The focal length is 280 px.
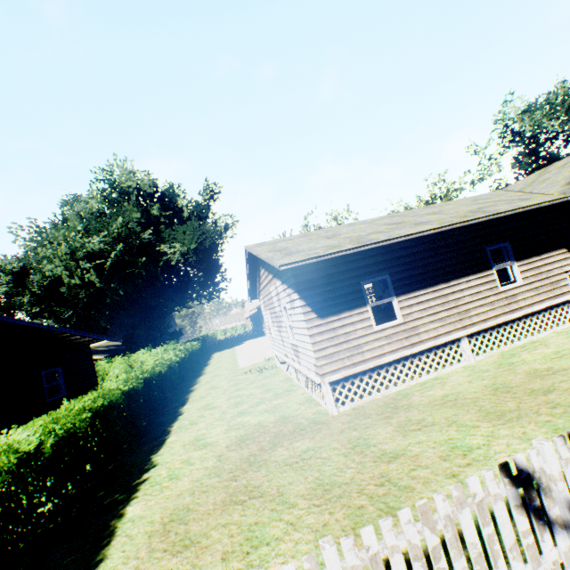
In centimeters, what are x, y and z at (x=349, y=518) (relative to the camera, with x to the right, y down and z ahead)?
(100, 361, 440)

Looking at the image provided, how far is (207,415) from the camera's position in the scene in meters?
11.7

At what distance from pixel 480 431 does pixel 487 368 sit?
3.78 meters

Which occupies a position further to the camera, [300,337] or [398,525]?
[300,337]

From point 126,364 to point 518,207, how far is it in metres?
29.0

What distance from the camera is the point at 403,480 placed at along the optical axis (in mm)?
4898

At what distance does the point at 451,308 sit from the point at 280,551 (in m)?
8.43

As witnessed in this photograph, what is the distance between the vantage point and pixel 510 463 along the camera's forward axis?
4617 millimetres

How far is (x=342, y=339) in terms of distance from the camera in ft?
28.6

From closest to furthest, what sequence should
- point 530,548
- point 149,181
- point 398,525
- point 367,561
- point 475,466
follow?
point 367,561
point 530,548
point 398,525
point 475,466
point 149,181

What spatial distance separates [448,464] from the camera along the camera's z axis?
4988 mm

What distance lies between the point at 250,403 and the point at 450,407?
752 centimetres

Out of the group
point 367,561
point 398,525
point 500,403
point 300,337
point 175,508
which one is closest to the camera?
point 367,561

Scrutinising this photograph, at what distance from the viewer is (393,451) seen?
5.79 m

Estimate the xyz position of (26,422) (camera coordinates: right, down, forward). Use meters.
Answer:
(-12.48, 6.64, 13.75)

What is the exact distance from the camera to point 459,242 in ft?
32.7

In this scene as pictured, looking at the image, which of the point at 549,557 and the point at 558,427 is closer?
the point at 549,557

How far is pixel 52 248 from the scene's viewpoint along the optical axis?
31.4m

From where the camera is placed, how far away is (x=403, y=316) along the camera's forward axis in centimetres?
920

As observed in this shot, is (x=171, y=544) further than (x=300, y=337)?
No

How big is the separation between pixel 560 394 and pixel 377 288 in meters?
14.1

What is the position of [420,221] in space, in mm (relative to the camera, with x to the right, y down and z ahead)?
(4903, -2299, 10289)

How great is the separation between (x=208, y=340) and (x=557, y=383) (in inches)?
2989
